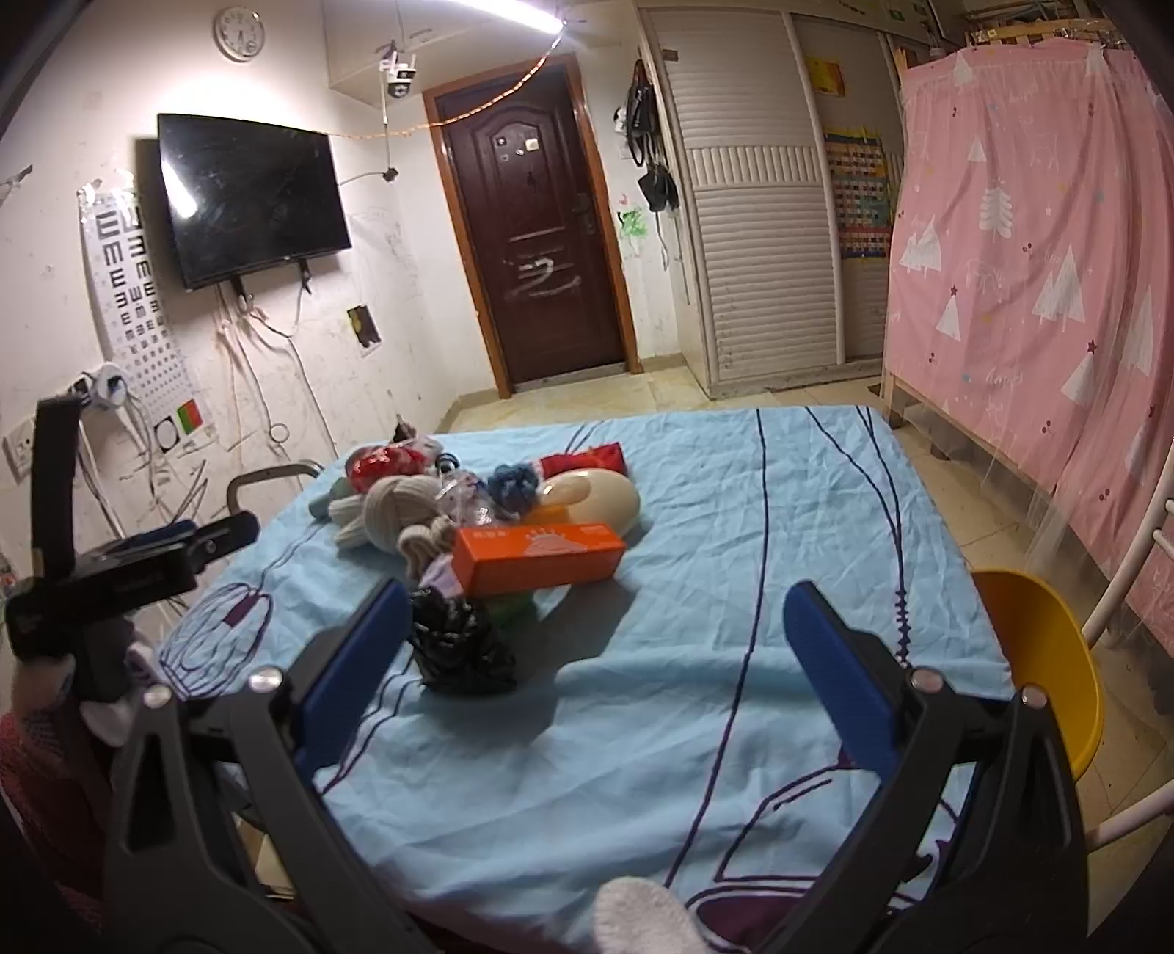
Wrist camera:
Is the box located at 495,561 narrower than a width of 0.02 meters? no
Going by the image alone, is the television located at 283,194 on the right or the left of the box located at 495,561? left
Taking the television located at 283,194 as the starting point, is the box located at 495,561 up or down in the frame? down
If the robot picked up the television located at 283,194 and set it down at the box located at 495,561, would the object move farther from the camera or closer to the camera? closer
